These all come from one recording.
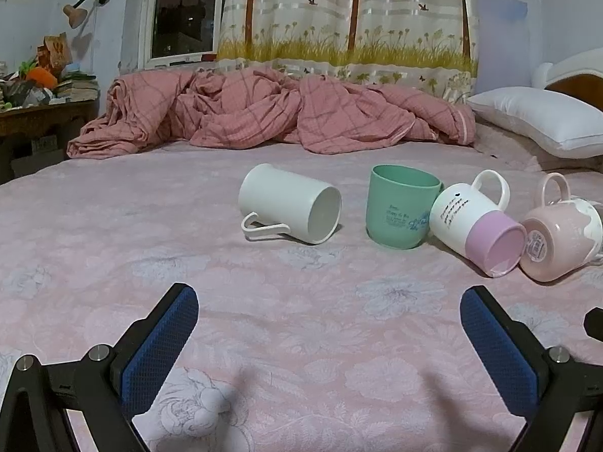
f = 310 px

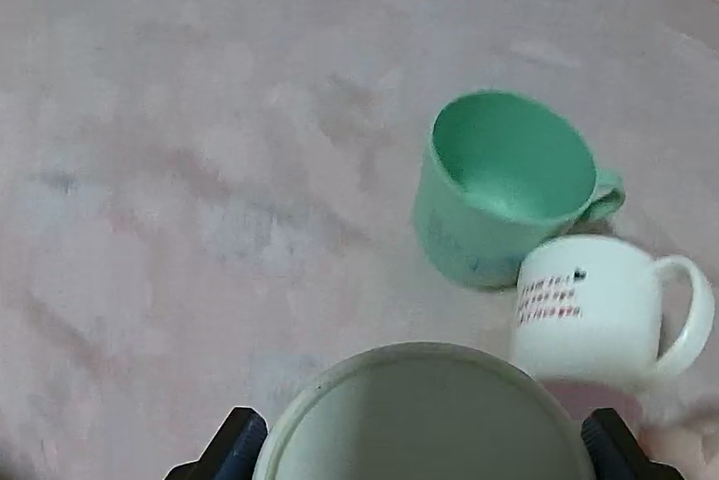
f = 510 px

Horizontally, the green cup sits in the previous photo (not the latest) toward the right.
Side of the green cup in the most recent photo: right.
